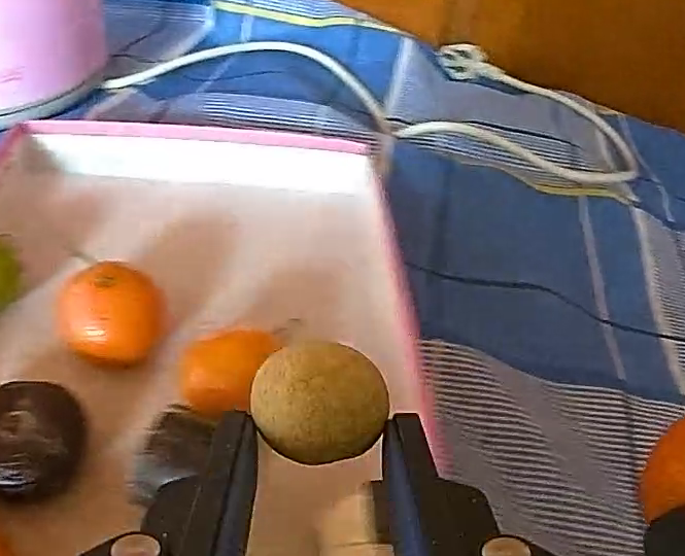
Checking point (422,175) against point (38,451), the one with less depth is point (38,451).
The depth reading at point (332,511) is 17.7 centimetres.
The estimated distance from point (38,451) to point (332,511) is 9.0 centimetres.
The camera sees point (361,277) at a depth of 28.3 centimetres.
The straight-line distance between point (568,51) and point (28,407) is 48.7 centimetres.
